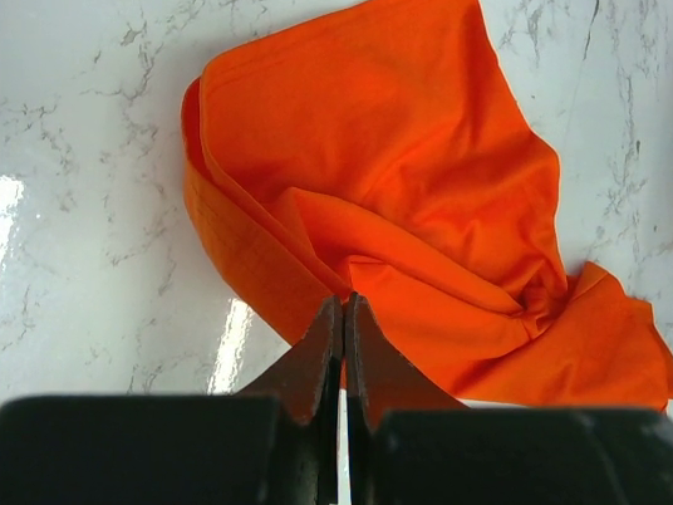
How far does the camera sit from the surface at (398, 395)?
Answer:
About 76 mm.
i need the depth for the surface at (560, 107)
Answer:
About 443 mm.
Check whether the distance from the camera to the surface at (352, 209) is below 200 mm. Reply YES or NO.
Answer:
NO.
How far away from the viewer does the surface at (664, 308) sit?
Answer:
About 551 mm.
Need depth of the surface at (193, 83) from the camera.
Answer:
About 291 mm.
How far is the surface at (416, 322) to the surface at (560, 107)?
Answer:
About 250 mm.
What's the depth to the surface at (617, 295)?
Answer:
About 451 mm.
